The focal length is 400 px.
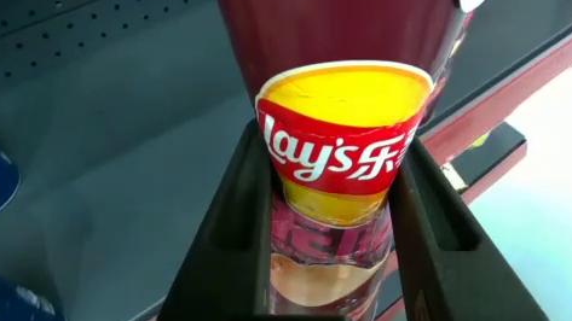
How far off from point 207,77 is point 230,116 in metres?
0.059

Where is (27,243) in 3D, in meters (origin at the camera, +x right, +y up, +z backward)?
(-0.195, -0.062, -0.307)

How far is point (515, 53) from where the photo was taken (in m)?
0.388

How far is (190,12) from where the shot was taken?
1.499ft

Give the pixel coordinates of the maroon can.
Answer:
[328, 104]

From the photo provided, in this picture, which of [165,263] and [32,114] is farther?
[32,114]

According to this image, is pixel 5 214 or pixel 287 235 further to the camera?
pixel 5 214

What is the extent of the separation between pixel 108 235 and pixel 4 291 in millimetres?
86

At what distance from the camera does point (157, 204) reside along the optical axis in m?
0.316

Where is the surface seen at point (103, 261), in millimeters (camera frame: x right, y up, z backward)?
(-131, -73, -293)

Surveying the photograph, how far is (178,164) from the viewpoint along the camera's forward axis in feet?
1.104

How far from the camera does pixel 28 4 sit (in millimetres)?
370

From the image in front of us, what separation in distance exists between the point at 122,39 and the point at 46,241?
235 millimetres

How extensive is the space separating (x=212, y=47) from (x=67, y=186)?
0.195 meters

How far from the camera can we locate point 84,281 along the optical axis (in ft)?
0.937

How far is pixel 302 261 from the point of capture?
12.8cm

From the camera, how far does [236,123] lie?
0.356 m

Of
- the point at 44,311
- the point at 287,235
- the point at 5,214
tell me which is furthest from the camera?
the point at 5,214
